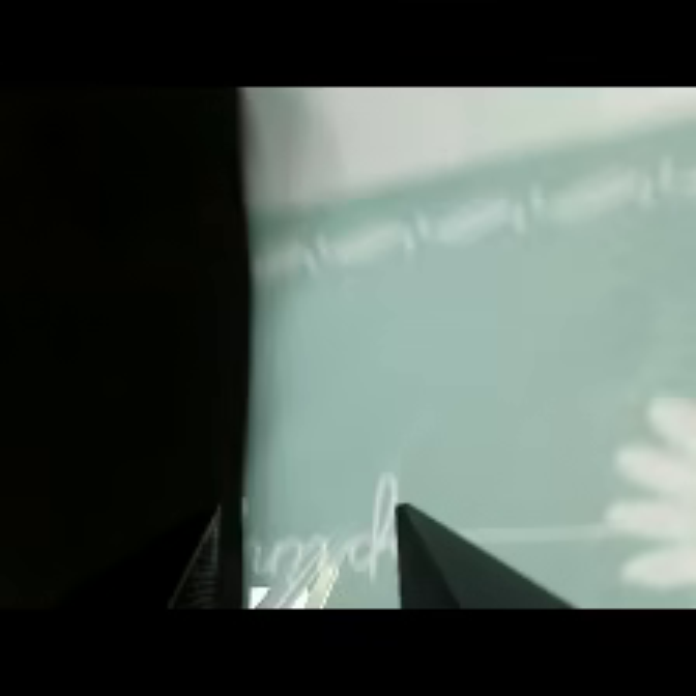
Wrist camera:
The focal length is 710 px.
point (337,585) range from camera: 304 mm
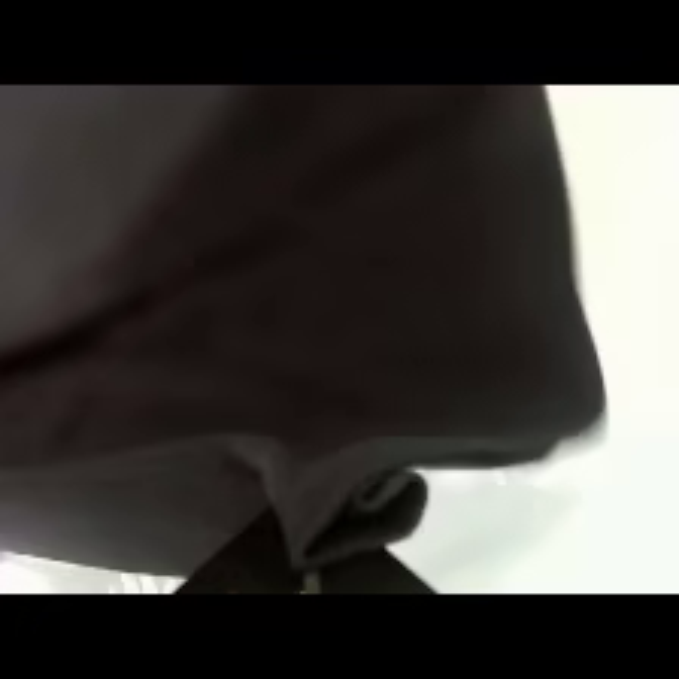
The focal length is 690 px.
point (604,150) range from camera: 186 mm
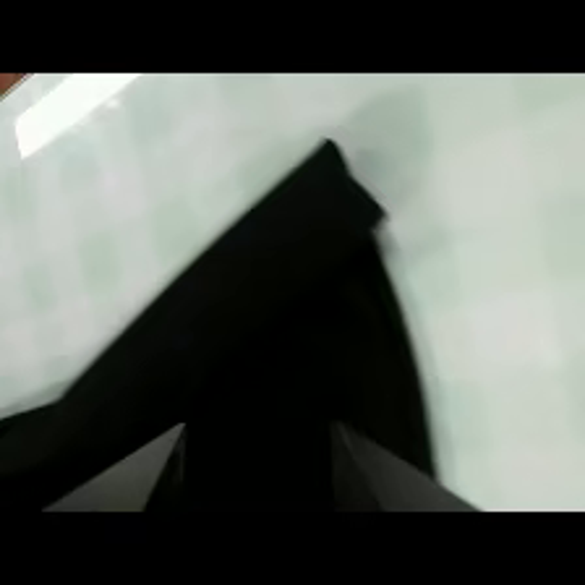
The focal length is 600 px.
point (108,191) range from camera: 432 mm
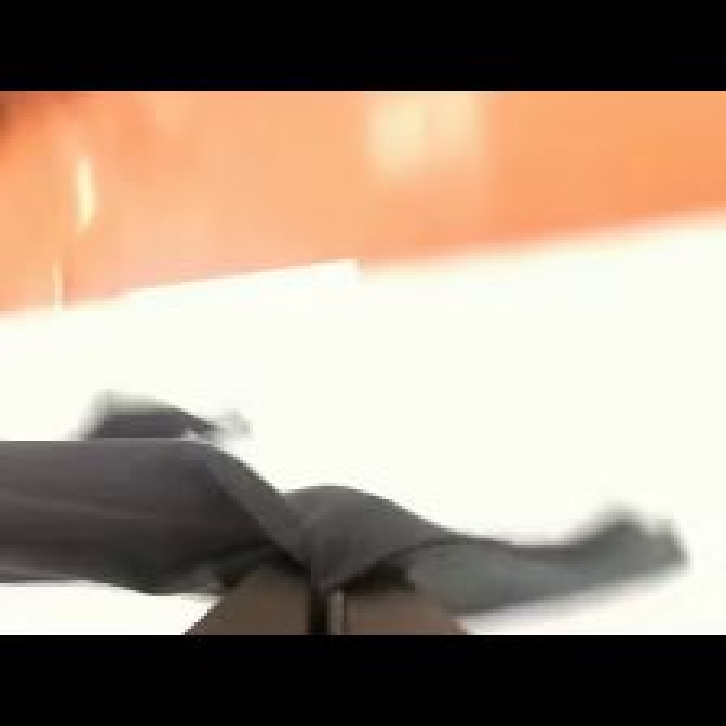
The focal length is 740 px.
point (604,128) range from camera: 560 mm
